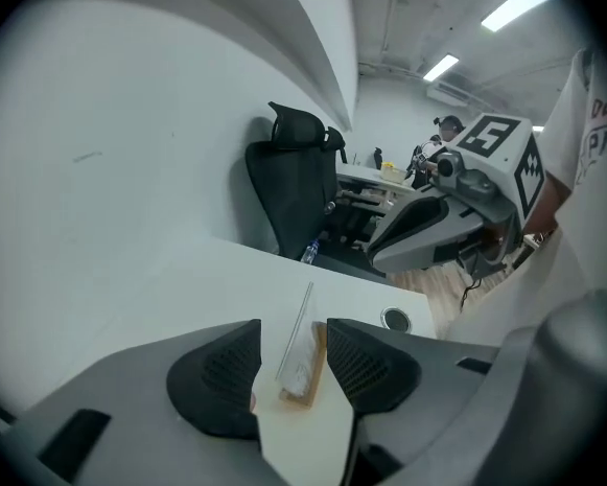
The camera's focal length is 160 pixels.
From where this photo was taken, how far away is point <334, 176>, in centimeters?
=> 123.1 cm
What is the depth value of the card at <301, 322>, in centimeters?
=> 25.4 cm
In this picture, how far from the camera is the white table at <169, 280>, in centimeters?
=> 27.6 cm
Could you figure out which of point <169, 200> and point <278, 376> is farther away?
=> point <169, 200>
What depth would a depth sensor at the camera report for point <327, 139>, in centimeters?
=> 94.8 cm
